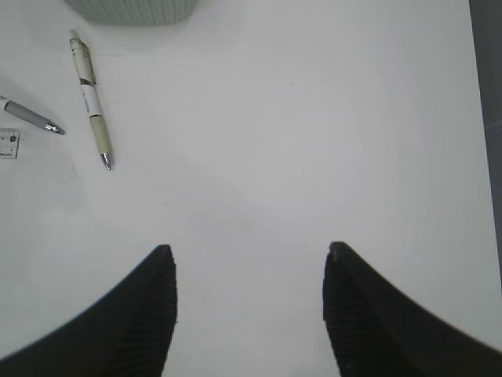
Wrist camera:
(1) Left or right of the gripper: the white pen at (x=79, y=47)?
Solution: left
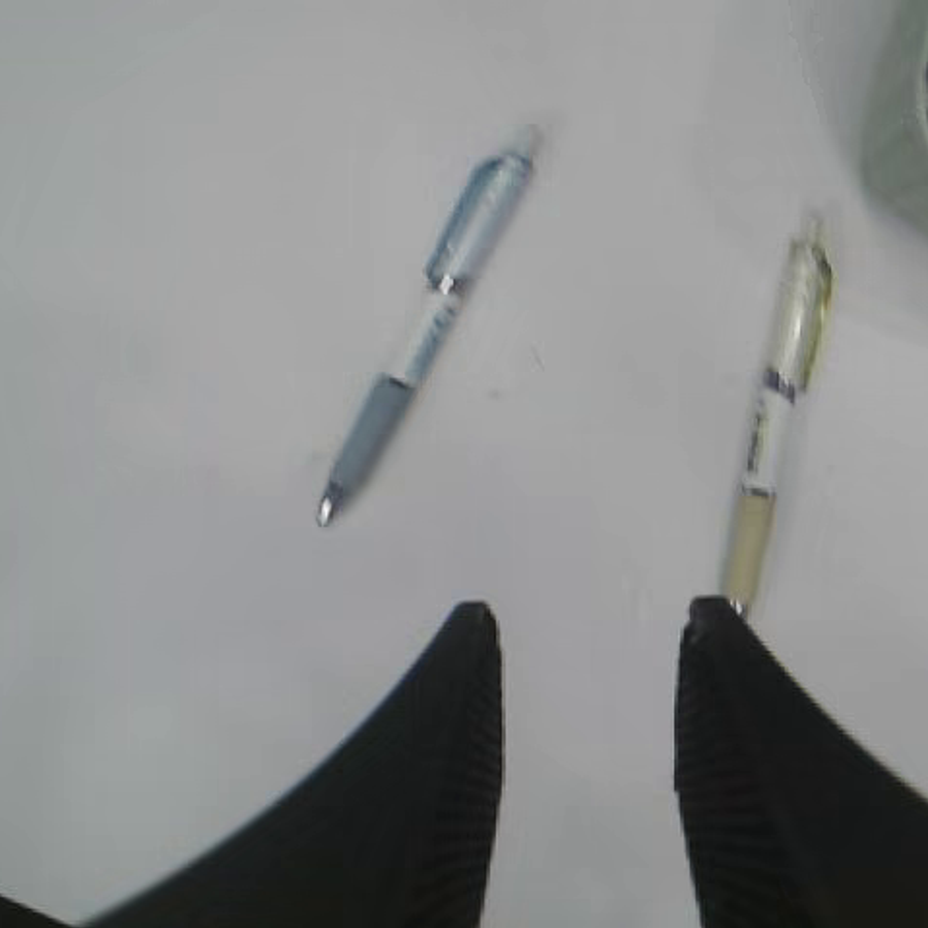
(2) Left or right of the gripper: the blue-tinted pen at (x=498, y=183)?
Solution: left
